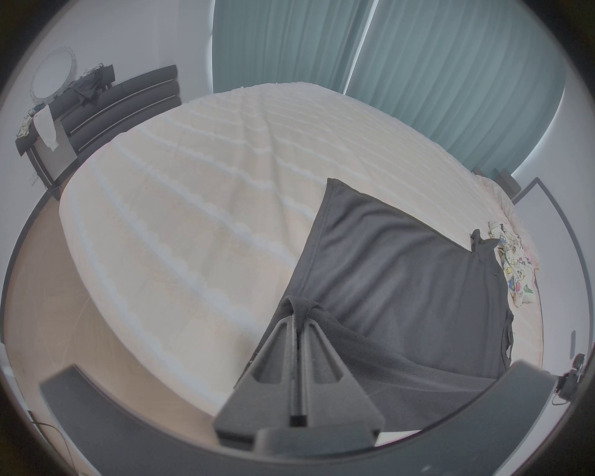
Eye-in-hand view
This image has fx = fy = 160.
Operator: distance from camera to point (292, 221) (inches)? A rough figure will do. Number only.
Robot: 8
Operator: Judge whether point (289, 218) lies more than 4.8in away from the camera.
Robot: Yes
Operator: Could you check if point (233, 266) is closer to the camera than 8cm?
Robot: No
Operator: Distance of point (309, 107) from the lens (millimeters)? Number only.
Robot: 497
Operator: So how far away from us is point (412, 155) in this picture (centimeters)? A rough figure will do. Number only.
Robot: 47
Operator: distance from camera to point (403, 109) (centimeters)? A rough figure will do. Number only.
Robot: 96
